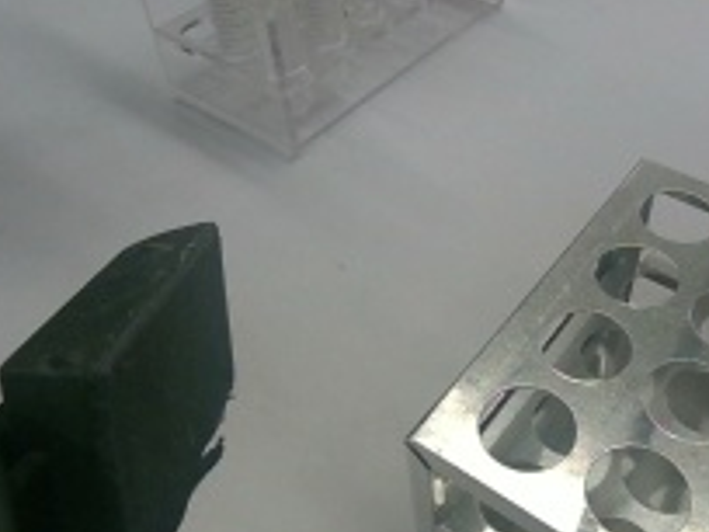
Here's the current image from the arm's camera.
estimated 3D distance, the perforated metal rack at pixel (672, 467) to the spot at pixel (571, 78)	0.246 m
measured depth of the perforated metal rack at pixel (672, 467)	0.131 m
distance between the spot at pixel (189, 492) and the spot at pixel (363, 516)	0.130 m
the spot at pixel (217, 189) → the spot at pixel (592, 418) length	0.205 m
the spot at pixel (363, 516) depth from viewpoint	0.209 m
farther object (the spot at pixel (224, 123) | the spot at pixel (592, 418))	The spot at pixel (224, 123)
